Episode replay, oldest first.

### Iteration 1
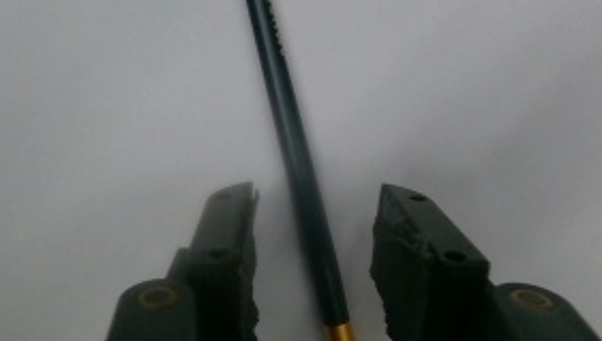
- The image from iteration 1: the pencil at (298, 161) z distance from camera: 12.2 centimeters

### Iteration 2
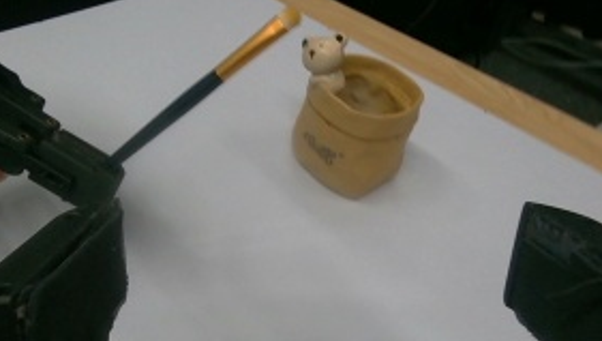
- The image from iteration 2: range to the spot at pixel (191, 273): 28.5 centimeters
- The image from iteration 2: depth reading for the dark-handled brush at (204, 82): 20.6 centimeters

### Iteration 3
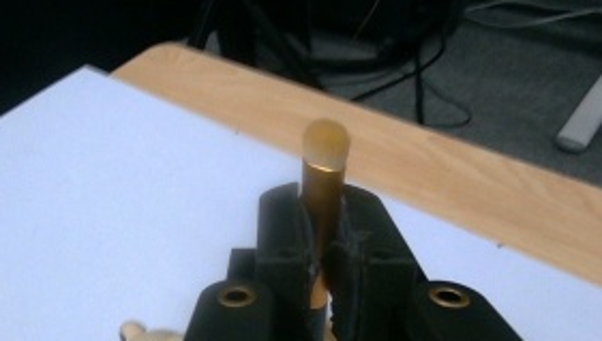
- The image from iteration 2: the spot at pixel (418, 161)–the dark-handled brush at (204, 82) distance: 23.1 centimeters
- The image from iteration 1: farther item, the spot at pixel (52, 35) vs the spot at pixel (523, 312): the spot at pixel (52, 35)
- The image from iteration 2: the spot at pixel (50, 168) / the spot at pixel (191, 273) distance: 10.9 centimeters
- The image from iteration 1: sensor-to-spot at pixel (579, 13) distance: 12.9 centimeters
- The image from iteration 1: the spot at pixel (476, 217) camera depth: 13.1 centimeters
